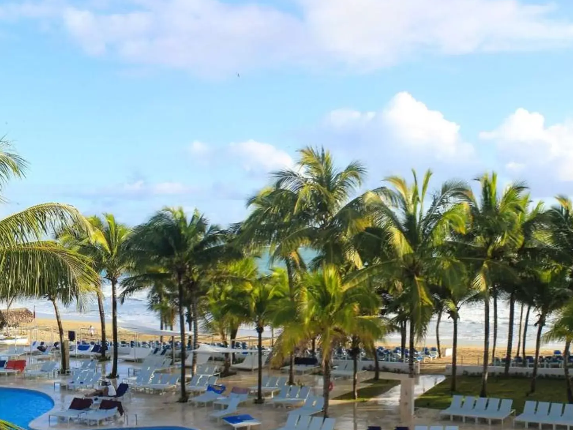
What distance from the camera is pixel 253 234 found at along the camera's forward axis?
2530 centimetres

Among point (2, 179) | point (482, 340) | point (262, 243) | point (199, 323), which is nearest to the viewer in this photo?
point (2, 179)

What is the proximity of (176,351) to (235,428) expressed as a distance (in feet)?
48.2

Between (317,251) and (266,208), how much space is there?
2299 mm

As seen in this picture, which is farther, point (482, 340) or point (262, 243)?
point (482, 340)

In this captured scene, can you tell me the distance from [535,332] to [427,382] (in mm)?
50183

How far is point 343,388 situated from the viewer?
25.7 m

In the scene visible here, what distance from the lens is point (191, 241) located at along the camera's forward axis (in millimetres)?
23707

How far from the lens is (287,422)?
18977 mm

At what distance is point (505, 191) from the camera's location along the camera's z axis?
23844mm

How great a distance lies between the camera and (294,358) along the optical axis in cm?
3027

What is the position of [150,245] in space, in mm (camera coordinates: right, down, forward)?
(-4567, 1025, 23485)

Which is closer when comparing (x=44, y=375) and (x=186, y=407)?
(x=186, y=407)

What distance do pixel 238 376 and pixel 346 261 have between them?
8289 millimetres

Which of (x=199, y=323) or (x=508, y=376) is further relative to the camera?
(x=199, y=323)

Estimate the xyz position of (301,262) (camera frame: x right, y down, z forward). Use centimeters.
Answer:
(49, 173, 2578)

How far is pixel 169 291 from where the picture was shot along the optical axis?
1144 inches

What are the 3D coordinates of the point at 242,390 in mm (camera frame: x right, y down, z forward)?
(-1548, 6095, 24284)

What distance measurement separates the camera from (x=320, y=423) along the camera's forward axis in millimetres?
18404

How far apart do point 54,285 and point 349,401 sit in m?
16.0

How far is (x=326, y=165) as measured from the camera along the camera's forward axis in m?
23.9

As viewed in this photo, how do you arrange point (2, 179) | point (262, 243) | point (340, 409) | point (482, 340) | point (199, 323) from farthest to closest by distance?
point (482, 340)
point (199, 323)
point (262, 243)
point (340, 409)
point (2, 179)

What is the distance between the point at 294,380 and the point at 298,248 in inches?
243
